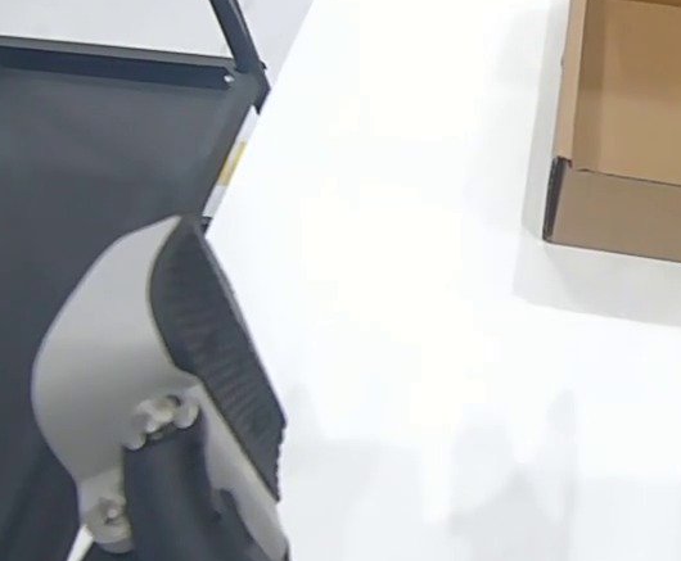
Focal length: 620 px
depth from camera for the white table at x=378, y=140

It's 33 cm away.

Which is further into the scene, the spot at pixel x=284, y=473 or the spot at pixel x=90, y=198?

The spot at pixel x=90, y=198 is deeper.

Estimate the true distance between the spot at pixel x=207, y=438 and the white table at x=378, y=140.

Roughly 26 cm.

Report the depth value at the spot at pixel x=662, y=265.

Somewhere near 27 cm.

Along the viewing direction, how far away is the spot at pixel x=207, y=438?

It's 9 cm away.

